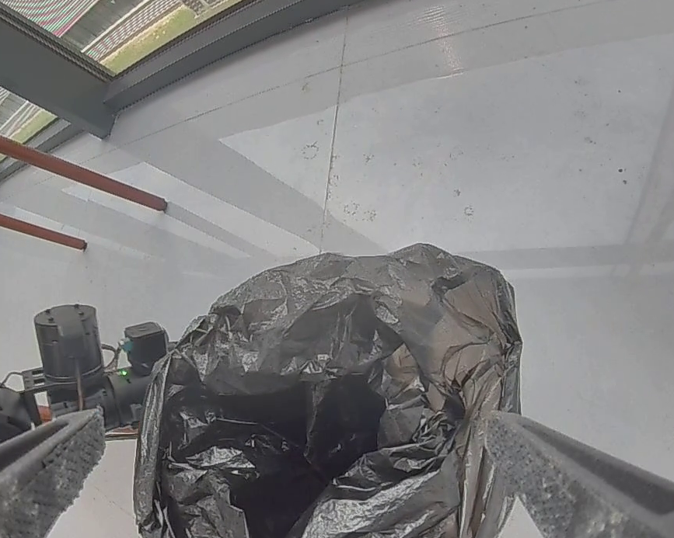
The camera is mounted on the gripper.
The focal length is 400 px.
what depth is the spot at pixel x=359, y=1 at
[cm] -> 59.9
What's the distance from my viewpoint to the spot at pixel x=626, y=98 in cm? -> 37.1
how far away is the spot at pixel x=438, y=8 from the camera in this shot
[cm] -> 52.4
